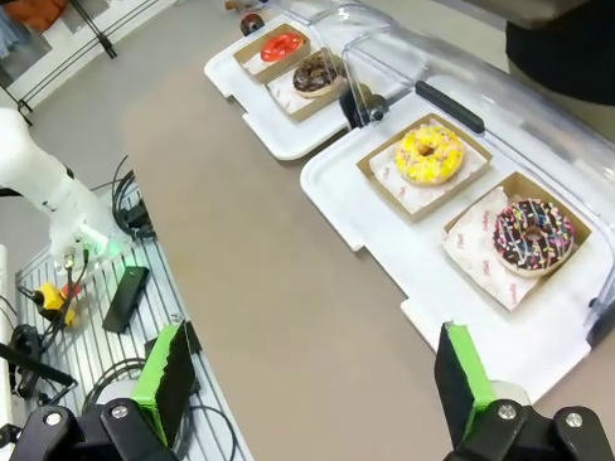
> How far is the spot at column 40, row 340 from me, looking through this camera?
About 35.2 in from the camera.
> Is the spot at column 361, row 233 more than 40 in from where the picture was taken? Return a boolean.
False
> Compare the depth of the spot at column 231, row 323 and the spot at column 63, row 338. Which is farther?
The spot at column 63, row 338 is deeper.
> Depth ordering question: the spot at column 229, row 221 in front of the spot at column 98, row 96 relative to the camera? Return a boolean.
True
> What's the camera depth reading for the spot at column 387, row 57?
Looks like 20.9 in.
